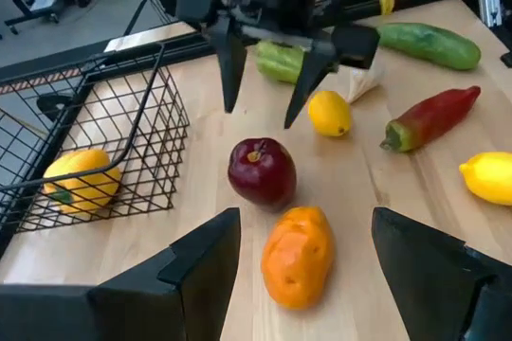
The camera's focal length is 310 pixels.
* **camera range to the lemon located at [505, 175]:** 27 cm
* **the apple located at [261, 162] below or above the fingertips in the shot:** above
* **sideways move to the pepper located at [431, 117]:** right 16 cm
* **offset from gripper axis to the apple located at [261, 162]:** left 3 cm; down 4 cm
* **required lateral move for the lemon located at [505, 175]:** right
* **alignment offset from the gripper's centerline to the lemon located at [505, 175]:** right 19 cm; down 4 cm
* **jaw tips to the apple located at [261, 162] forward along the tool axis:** 19 cm
